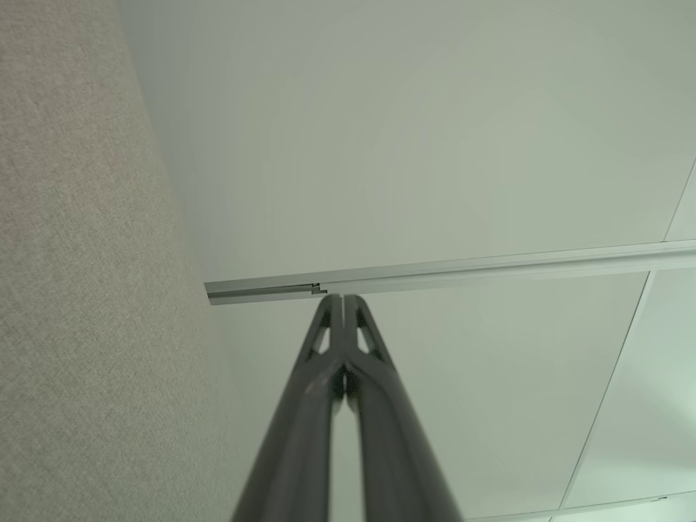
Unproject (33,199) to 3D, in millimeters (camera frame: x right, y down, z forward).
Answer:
(-155, -30, 176)

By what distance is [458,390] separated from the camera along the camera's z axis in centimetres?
88.5

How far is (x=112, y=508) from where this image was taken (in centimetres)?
21.4

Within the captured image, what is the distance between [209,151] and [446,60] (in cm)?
39.8

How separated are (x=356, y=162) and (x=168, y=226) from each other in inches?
14.44

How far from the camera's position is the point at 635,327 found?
807 mm

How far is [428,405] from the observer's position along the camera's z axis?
2.969 ft

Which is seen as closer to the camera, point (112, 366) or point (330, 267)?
point (112, 366)

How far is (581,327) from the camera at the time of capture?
800mm

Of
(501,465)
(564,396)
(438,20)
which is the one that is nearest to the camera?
(438,20)

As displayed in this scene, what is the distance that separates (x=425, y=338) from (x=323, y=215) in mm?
358

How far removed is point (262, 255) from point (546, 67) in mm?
569

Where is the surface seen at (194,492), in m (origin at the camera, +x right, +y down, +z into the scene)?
(-0.135, 0.204, 0.321)

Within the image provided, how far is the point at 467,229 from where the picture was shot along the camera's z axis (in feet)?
2.235

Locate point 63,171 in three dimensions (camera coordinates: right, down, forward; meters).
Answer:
(-0.157, -0.050, 0.198)

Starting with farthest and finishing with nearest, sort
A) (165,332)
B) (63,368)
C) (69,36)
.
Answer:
(165,332)
(69,36)
(63,368)

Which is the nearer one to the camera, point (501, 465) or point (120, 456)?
point (120, 456)

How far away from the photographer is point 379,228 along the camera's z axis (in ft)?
2.223

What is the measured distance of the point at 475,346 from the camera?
0.820 meters

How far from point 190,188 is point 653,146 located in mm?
797

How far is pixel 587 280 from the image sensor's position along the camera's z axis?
2.426 feet

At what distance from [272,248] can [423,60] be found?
1.332 ft

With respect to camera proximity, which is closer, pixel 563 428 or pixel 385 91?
pixel 385 91
